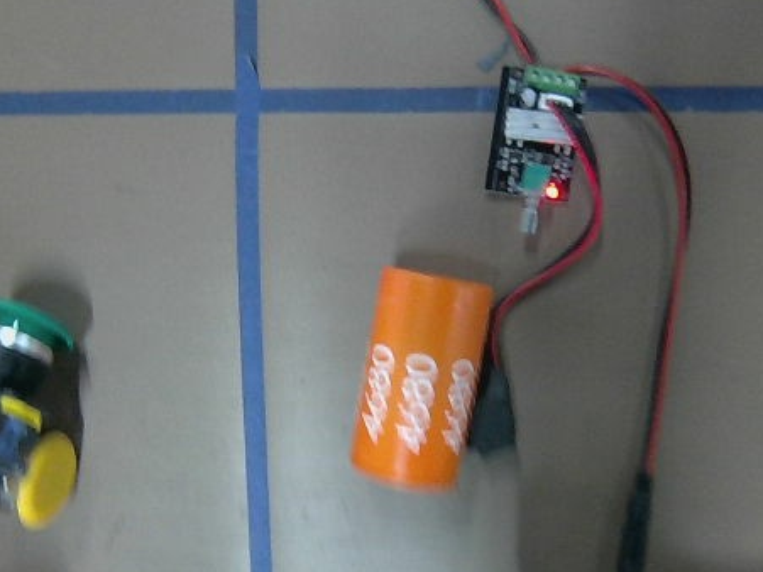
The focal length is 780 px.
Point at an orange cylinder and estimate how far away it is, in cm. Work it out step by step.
Position in the image: (428, 335)
Opposite edges: (401, 485), (439, 275)
Size in pixels = √((439 - 401)² + (485 - 275)²) = 213 px
Physical size ≈ 8.6 cm
Depth = focal length · physical size / size in pixels = 780 · 8.6 / 213 = 31.5 cm
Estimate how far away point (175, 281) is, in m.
0.348
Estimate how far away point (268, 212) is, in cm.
34.1
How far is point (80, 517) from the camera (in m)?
0.370
